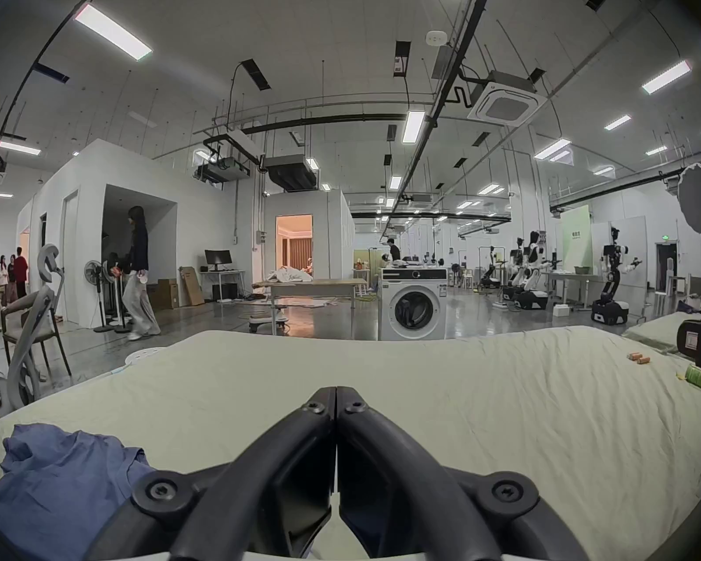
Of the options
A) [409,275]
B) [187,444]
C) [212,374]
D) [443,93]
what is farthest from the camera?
[443,93]

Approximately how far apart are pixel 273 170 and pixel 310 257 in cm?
276.8

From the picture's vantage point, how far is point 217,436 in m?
0.36

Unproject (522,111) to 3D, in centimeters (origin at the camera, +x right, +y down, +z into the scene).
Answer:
(274.1, -261.3, 268.5)

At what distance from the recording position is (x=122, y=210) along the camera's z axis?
3.92 m

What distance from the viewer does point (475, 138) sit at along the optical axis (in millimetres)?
6987

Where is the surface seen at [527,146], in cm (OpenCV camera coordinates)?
(554.5, -409.8, 569.4)

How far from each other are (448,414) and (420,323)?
6.003 feet

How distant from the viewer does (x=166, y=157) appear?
20.987 feet

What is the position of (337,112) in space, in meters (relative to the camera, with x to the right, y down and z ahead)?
(-0.306, -4.640, 5.861)

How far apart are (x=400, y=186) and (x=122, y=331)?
8267mm

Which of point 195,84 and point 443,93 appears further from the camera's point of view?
point 195,84

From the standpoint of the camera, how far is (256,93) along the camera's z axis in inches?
189.60

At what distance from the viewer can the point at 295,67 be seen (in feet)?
13.47

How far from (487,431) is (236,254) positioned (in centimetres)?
706.5

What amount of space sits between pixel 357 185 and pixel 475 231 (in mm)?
4670

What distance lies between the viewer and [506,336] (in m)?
0.94

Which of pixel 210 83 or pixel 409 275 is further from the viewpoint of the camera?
pixel 210 83

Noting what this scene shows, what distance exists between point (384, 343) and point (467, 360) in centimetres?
33.9

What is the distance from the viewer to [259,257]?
6846 millimetres

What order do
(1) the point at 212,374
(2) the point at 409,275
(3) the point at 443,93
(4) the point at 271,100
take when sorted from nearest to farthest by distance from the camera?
(1) the point at 212,374
(2) the point at 409,275
(3) the point at 443,93
(4) the point at 271,100

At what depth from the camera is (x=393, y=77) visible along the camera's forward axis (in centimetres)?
451.2

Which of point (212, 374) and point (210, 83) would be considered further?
point (210, 83)
